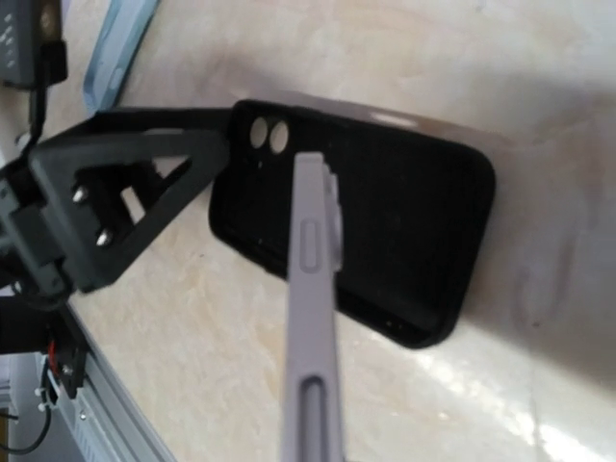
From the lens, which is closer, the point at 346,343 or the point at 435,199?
the point at 435,199

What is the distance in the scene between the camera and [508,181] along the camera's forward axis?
15.8 cm

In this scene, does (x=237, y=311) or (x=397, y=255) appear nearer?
(x=397, y=255)

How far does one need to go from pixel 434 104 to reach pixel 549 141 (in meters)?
0.048

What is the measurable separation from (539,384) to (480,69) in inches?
4.33

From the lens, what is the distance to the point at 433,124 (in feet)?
0.589

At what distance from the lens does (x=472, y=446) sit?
16.2 cm

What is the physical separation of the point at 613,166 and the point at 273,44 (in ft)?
0.585

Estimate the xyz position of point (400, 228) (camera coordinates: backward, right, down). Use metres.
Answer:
(-0.188, 0.038, -0.001)

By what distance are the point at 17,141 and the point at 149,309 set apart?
0.522 ft

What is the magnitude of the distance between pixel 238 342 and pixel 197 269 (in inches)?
2.22

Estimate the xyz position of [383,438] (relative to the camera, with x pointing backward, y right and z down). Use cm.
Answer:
(-19.0, 3.3, 8.5)

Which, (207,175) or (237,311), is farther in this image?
(237,311)

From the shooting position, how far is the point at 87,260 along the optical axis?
7.79 inches

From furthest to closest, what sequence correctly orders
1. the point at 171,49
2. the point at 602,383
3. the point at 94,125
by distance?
the point at 171,49 > the point at 94,125 > the point at 602,383

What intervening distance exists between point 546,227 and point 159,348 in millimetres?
266

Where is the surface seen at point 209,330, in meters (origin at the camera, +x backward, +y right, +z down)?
(-0.283, -0.055, 0.058)

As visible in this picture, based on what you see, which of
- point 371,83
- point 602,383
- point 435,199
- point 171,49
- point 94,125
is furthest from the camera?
point 171,49

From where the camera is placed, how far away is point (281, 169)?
23.9 centimetres

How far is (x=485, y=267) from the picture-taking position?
0.163 metres

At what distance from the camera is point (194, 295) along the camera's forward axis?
29.5 cm

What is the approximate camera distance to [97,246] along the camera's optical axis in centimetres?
19.8

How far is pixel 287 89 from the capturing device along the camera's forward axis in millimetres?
241
